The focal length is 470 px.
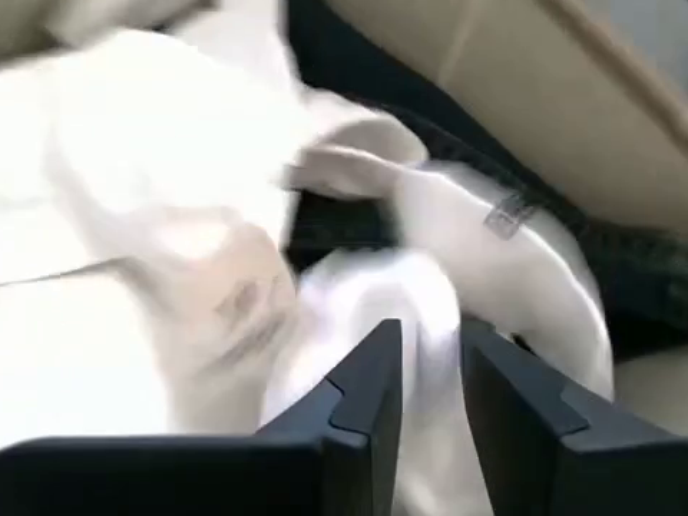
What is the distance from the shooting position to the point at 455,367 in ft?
0.350

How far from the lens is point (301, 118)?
140mm

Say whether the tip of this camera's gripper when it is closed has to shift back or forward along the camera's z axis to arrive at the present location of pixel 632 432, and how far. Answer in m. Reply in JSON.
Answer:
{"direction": "back", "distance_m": 0.052}

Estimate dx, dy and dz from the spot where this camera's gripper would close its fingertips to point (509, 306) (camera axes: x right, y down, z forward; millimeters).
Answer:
(28, -5, 25)

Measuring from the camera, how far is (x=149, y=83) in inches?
5.59

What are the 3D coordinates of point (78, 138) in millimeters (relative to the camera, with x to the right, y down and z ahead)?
(-74, -33, 137)

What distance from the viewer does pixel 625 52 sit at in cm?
13.1

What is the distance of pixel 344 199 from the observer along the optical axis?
14.9 centimetres

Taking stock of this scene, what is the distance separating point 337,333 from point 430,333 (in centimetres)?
2.5

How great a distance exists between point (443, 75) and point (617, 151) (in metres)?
0.071

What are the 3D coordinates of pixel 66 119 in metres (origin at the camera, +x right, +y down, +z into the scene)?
(-0.079, -0.039, 0.140)

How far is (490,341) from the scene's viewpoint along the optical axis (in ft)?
0.291

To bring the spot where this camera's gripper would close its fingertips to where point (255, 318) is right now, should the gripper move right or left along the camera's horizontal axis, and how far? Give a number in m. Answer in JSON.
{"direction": "left", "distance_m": 0.045}

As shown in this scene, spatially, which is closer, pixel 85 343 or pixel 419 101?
pixel 85 343

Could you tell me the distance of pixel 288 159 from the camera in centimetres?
13.5

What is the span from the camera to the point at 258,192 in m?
0.130

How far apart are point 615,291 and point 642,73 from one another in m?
0.068

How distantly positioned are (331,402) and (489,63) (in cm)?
14.3

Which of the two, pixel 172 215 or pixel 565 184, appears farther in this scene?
pixel 565 184

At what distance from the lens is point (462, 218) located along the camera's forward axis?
0.133m

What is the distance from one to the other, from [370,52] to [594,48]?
3.38 inches

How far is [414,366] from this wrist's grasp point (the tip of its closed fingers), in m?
0.008

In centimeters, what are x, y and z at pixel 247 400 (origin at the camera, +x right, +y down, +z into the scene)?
(-2.6, 3.9, 13.1)

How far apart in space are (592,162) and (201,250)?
5.37 inches

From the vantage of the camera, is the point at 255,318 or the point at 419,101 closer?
the point at 255,318
